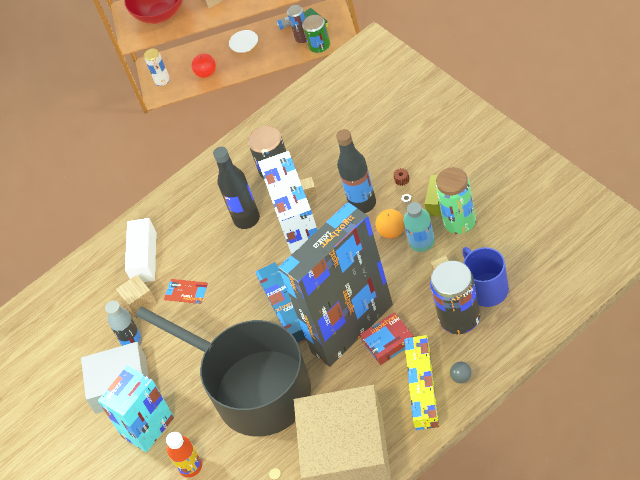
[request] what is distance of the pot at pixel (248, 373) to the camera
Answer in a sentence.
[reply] I'd say 282 cm.
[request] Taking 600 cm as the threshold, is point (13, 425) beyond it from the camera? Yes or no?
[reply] no
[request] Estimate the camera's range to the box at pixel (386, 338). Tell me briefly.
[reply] Depth: 278 cm.
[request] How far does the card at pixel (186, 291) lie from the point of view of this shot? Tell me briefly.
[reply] Estimated at 297 cm.
